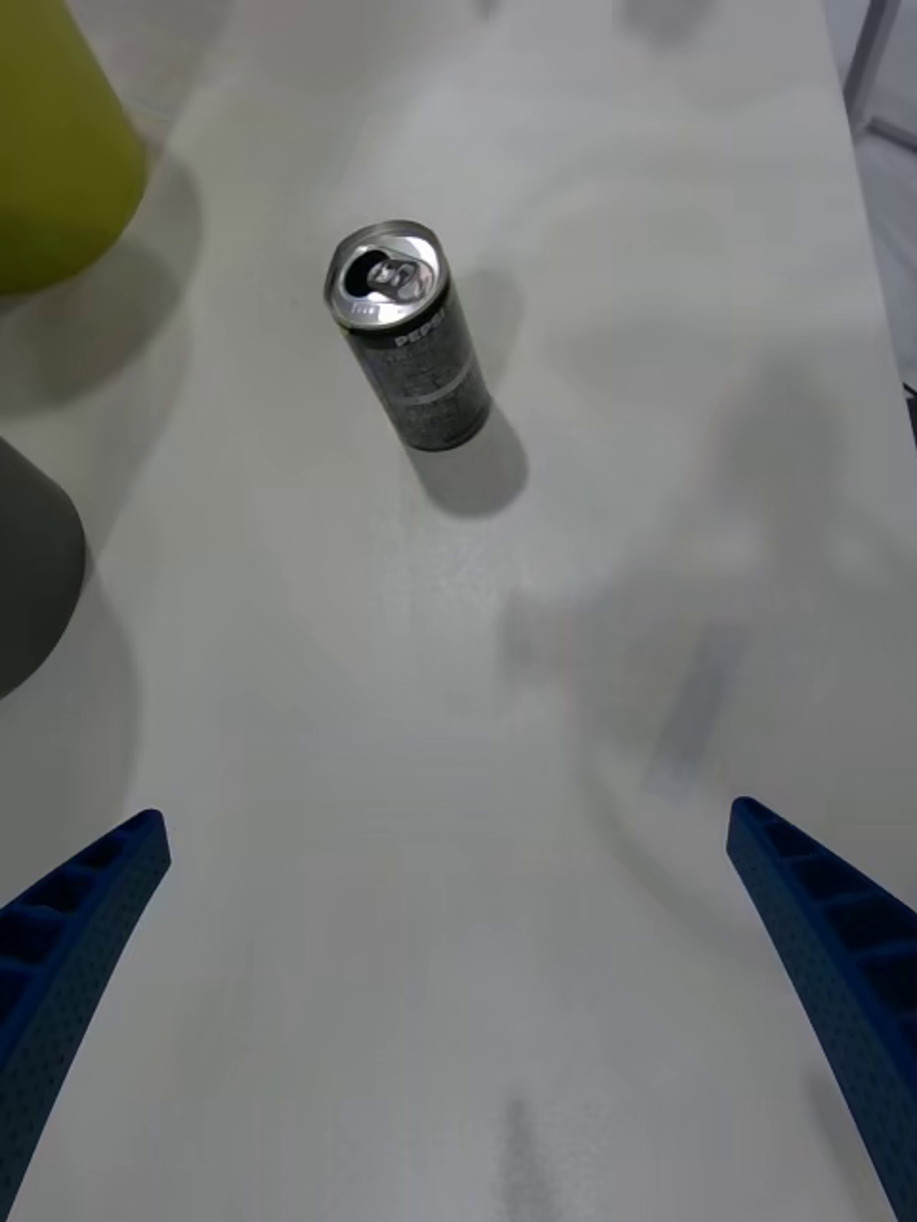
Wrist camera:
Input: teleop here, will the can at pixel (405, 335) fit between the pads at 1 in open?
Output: No.
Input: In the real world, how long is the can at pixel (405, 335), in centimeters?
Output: 11.2 cm, roughly.
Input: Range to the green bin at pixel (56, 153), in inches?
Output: Around 17.0 in.
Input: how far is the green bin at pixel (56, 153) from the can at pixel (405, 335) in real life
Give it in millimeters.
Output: It's about 293 mm.
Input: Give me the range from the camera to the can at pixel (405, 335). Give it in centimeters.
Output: I'd say 30.1 cm.
